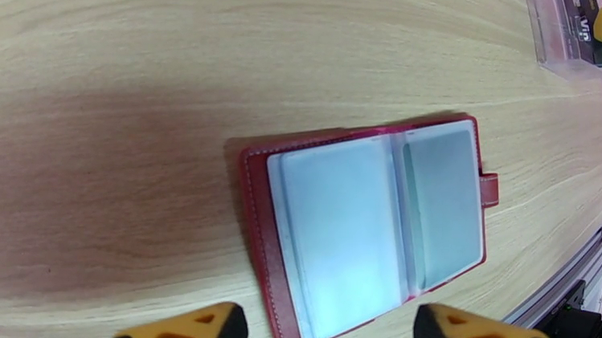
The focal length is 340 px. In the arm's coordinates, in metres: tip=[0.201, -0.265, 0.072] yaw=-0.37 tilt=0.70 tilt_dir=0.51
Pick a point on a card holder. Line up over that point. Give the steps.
Card holder: at (365, 217)
Spot straight below the gripper: (265, 269)
Offset right in the image: about 0.050 m
Offset up in the image: about 0.020 m
Image right, in the arm's axes = (cos(yaw), sin(yaw)) = (cos(-0.37), sin(-0.37)) = (0.932, -0.362)
Image up, in the arm's axes = (-sin(yaw), cos(yaw)) = (0.362, 0.932)
Move = offset right * image right + offset up * image up = 0.050 * (0.932, -0.362) + 0.020 * (0.362, 0.932) = (0.054, 0.001) m
Goal = tip + move = (0.201, -0.265) + (0.054, 0.001) = (0.255, -0.264) m
Length of the move = sqrt(0.054^2 + 0.001^2) = 0.054 m
Already lined up (within 0.02 m)? 0.054 >= 0.02, so no
